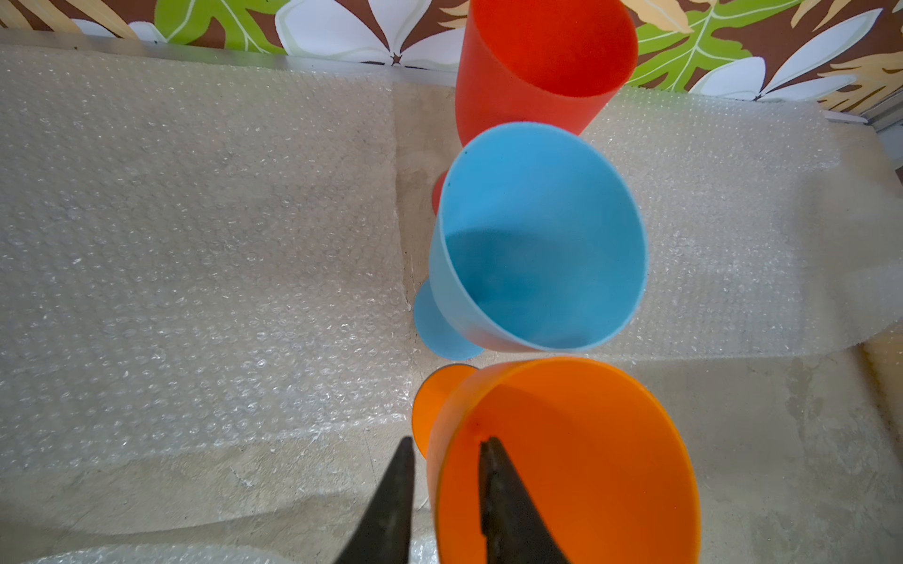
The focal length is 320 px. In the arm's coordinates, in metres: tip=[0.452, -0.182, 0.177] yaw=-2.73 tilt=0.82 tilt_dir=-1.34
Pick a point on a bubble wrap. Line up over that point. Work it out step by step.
Bubble wrap: pixel (205, 306)
Spot straight below the gripper: (449, 456)
Gap right in the picture: about -0.157 m
Gap up in the picture: about 0.076 m
Picture right, in the arm's axes = (cos(yaw), sin(yaw)) = (cos(-2.73), sin(-2.73)) = (-0.916, -0.400)
Picture up, in the arm's axes = (-sin(yaw), cos(yaw)) = (0.400, -0.916)
Move = gap right * picture right + gap up * picture up = -0.157 * (-0.916, -0.400) + 0.076 * (0.400, -0.916) = (0.174, -0.007) m
New position = tip + move = (0.452, -0.182) + (0.174, -0.007) = (0.626, -0.189) m
Distance to move = sqrt(0.174^2 + (-0.007)^2) = 0.174 m
Already lined up (within 0.02 m)? 0.174 >= 0.02, so no
